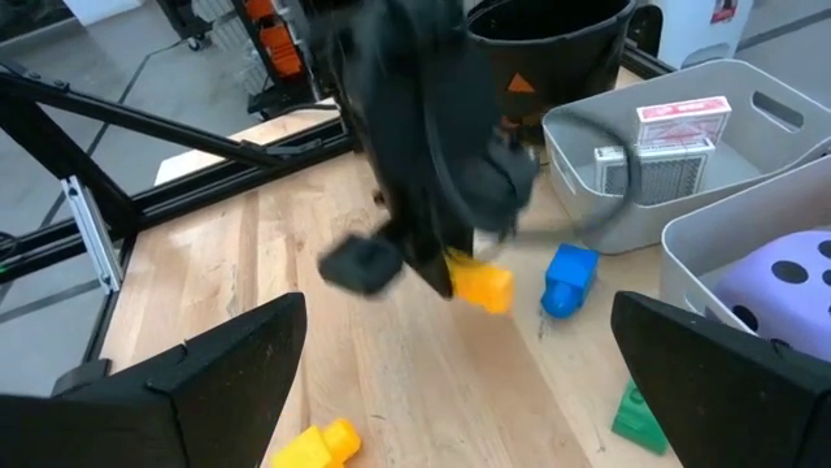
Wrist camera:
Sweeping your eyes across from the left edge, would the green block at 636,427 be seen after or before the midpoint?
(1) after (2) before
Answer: (1)
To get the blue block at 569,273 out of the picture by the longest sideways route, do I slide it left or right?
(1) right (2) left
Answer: (2)
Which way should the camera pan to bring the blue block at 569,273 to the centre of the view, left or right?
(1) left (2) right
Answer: (2)
